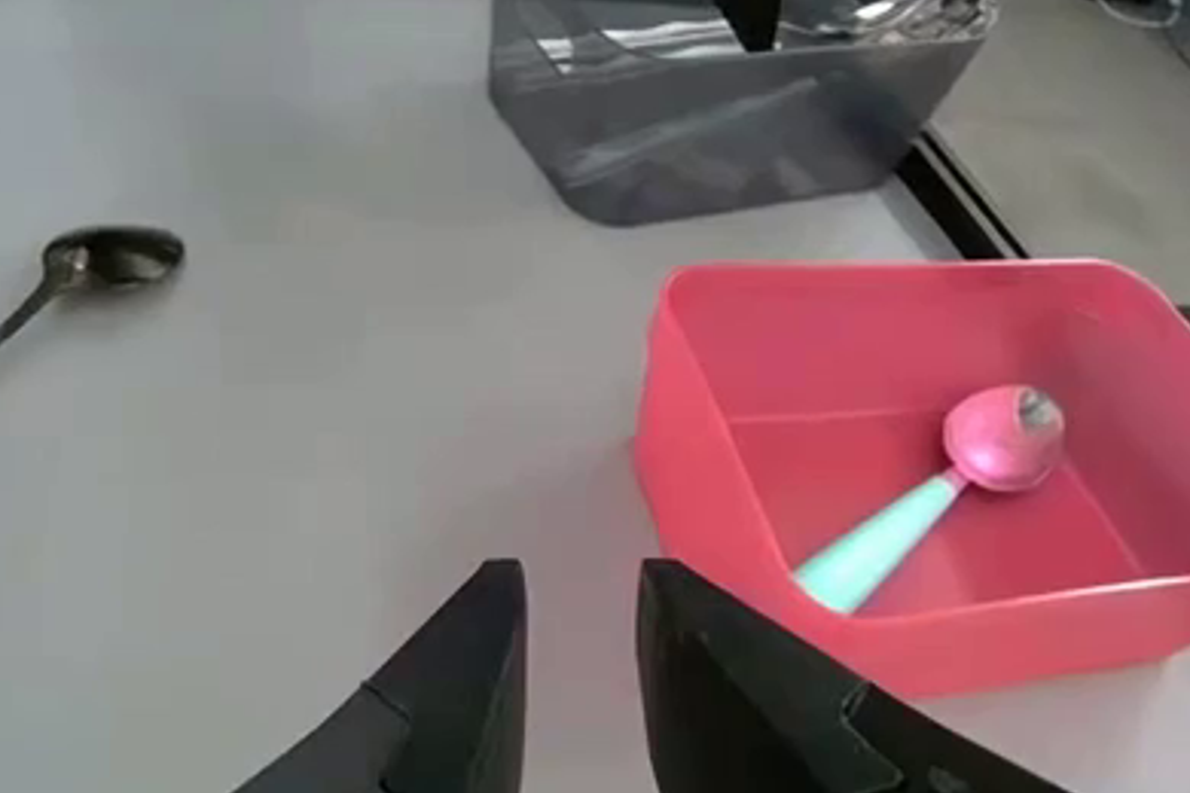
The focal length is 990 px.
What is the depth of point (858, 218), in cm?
45.5
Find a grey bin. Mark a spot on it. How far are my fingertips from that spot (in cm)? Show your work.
Where the fingertips would meet: at (604, 605), depth ≈ 10.9 cm
Grey bin: at (672, 126), depth ≈ 40.8 cm
Ahead = object depth − fingertip depth = 40.8 − 10.9 = 29.9 cm
Right of the fingertips ≈ 5.7 cm
Down from the fingertips ≈ -14.7 cm
Distance = √(ahead² + right² + down²) = √(29.9² + 5.7² + (-14.7)²) = 33.8 cm
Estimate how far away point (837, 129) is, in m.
0.44
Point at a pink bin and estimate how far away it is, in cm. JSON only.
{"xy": [773, 449], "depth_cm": 34.6}
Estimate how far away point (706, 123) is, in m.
0.41
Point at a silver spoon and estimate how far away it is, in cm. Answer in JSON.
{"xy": [102, 260], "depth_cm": 34.6}
